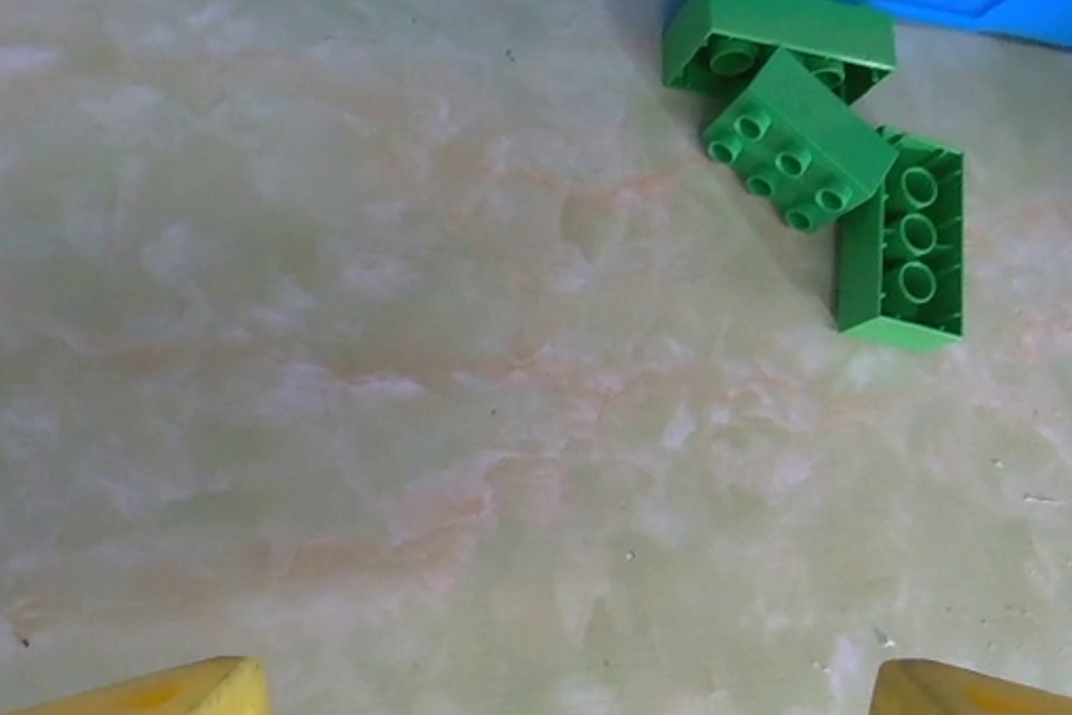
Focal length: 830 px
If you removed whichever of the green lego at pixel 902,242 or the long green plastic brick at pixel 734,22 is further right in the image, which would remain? the long green plastic brick
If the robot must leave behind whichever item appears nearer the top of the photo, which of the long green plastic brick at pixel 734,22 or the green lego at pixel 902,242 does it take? the green lego
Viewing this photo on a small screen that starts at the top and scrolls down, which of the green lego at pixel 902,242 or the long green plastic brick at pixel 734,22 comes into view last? the green lego
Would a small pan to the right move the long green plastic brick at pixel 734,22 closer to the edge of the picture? no
